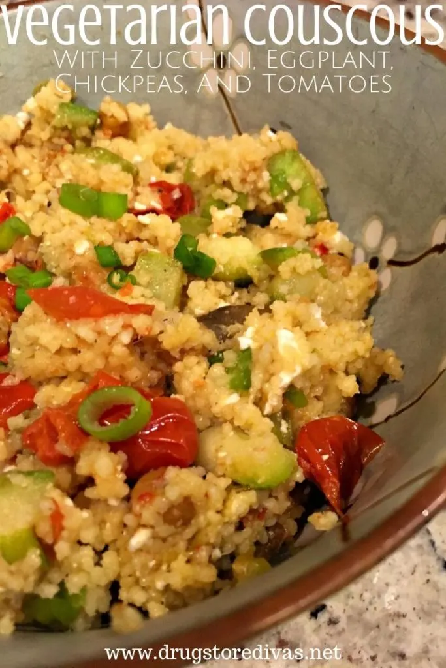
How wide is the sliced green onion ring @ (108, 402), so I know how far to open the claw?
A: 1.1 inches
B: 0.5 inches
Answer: B
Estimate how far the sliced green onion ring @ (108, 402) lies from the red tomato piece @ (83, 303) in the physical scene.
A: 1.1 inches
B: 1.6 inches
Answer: A
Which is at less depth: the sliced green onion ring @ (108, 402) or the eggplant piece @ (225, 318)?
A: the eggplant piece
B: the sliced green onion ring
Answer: B
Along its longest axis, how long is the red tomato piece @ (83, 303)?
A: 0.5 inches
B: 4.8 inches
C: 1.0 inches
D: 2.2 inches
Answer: C
